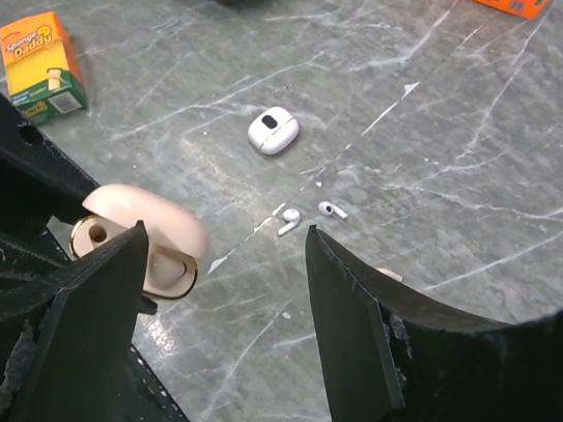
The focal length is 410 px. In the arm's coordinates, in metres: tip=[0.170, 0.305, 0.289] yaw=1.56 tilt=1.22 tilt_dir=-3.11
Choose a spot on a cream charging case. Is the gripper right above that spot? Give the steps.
Cream charging case: at (274, 130)
Going straight down, the gripper lands at: (262, 298)
Error right in the image ≈ 0.016 m
Error up in the image ≈ 0.175 m
Image right, in the arm's axes = (cos(yaw), sin(yaw)) = (cos(1.56), sin(1.56)) = (0.011, 1.000)
Image up, in the arm's axes = (-sin(yaw), cos(yaw)) = (-1.000, 0.011)
Move = error right * image right + error up * image up = 0.016 * (0.011, 1.000) + 0.175 * (-1.000, 0.011) = (-0.175, 0.018) m
Goal = tip + move = (0.170, 0.305) + (-0.175, 0.018) = (-0.005, 0.323) m
Distance to move = sqrt((-0.175)^2 + 0.018^2) = 0.176 m
Lined up (within 0.02 m)? 0.176 >= 0.02, so no
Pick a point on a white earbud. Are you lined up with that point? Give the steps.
White earbud: at (291, 216)
Going straight down, the gripper lands at: (262, 298)
Error right in the image ≈ 0.032 m
Error up in the image ≈ 0.082 m
Image right, in the arm's axes = (cos(yaw), sin(yaw)) = (cos(1.56), sin(1.56)) = (0.011, 1.000)
Image up, in the arm's axes = (-sin(yaw), cos(yaw)) = (-1.000, 0.011)
Move = error right * image right + error up * image up = 0.032 * (0.011, 1.000) + 0.082 * (-1.000, 0.011) = (-0.082, 0.033) m
Goal = tip + move = (0.170, 0.305) + (-0.082, 0.033) = (0.088, 0.338) m
Distance to move = sqrt((-0.082)^2 + 0.033^2) = 0.088 m
Lined up (within 0.02 m)? 0.088 >= 0.02, so no
